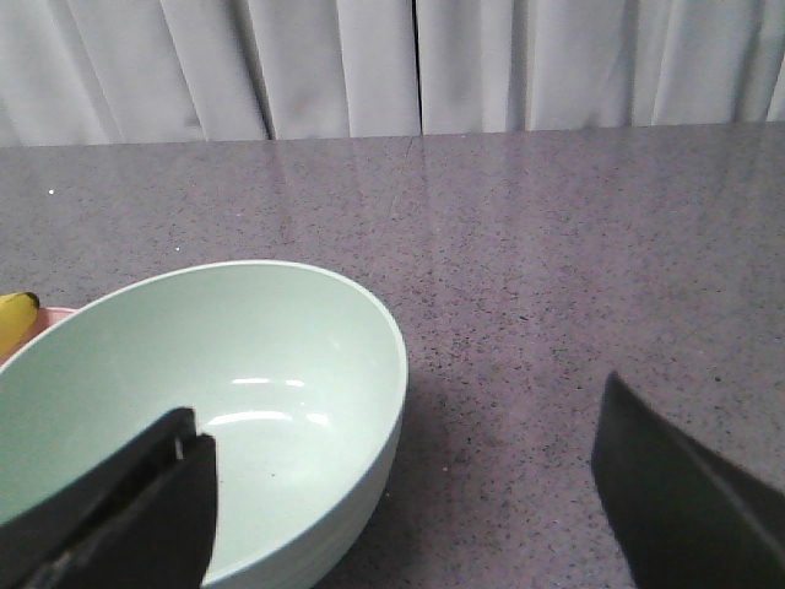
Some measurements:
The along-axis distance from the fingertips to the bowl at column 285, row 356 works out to 22.6 cm.
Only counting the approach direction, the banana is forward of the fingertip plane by 30.5 cm.
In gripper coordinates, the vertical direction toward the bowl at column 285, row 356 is down.
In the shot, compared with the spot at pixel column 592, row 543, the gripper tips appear higher.
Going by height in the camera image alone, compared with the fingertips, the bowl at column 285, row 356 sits higher.
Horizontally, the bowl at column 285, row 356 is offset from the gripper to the left.
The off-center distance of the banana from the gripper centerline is 26.4 cm to the left.
